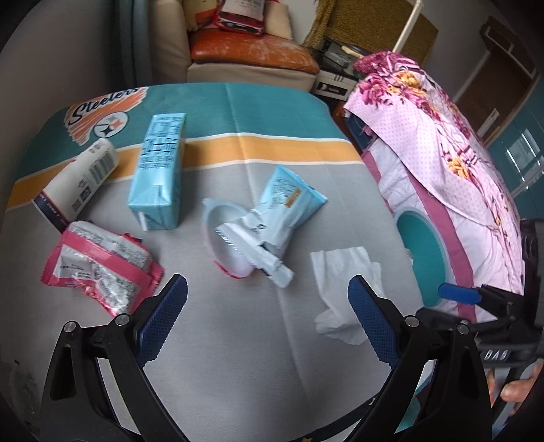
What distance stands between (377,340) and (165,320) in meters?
0.09

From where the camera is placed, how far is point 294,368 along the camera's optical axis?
152mm

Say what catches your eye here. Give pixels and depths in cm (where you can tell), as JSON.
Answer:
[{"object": "tissue", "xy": [343, 272], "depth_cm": 20.7}, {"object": "pink foil wrapper", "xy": [99, 262], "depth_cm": 12.2}, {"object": "blue drink carton", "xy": [160, 170], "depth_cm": 15.8}, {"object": "small white cup", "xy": [224, 245], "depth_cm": 16.7}, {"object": "white paper cup", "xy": [82, 177]}, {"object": "light blue snack wrapper", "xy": [282, 211], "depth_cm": 17.6}]

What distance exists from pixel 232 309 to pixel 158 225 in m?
0.10

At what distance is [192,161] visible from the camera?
0.23 meters

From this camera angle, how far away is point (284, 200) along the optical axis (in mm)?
184

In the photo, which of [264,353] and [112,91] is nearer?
[264,353]

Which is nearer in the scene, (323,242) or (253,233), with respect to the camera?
(253,233)

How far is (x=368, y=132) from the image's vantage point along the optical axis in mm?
593

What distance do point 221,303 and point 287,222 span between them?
0.09 m

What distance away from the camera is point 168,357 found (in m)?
0.13

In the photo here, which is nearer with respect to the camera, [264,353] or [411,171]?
[264,353]

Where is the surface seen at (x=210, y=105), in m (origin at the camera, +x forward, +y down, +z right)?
(0.282, -0.179, -0.087)

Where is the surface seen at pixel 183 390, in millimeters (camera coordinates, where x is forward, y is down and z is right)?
(121, 141, -69)

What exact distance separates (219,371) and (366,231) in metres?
0.23

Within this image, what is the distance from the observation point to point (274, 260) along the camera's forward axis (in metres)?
0.16

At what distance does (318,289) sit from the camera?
193 millimetres

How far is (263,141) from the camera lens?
0.878 ft
